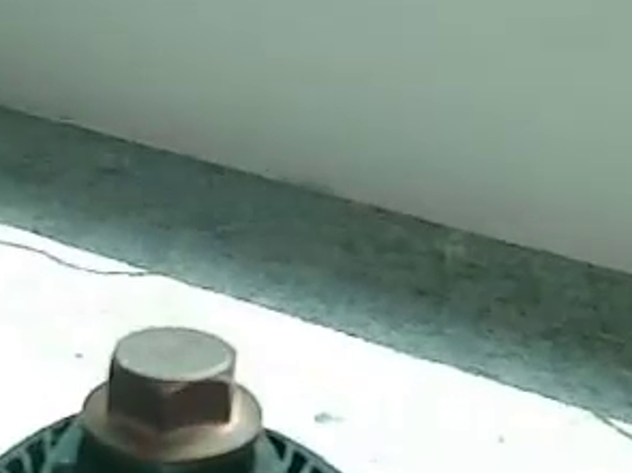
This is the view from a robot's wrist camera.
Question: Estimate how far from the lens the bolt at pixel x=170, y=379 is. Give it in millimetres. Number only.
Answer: 112

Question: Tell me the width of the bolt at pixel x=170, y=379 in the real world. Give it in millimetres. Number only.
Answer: 15

